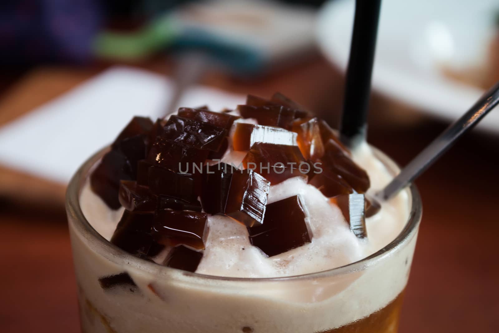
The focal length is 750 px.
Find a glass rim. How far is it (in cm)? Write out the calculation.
Location: (157, 268)
Opposite edges: (78, 225), (407, 238)
Size in the image = √((407 − 78)² + (238 − 225)²) = 329 px
Real size ≈ 7.4 cm
Distance from the camera = focal length × real size ÷ size in the image = 750 × 7.4 ÷ 329 = 16.9 cm
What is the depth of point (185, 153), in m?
0.18
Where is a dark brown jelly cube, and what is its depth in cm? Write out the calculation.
Location: (194, 133)
Opposite edges: (164, 127), (223, 139)
Size in the image = √((223 − 164)² + (139 − 127)²) = 60 px
Real size ≈ 1.4 cm
Distance from the camera = focal length × real size ÷ size in the image = 750 × 1.4 ÷ 60 = 17.5 cm
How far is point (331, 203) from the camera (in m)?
0.18
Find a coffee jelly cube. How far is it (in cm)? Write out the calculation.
Location: (260, 135)
Opposite edges: (232, 136), (296, 135)
Size in the image = √((296 − 232)² + (136 − 135)²) = 64 px
Real size ≈ 1.5 cm
Distance from the camera = focal length × real size ÷ size in the image = 750 × 1.5 ÷ 64 = 17.6 cm
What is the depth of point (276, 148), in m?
0.18
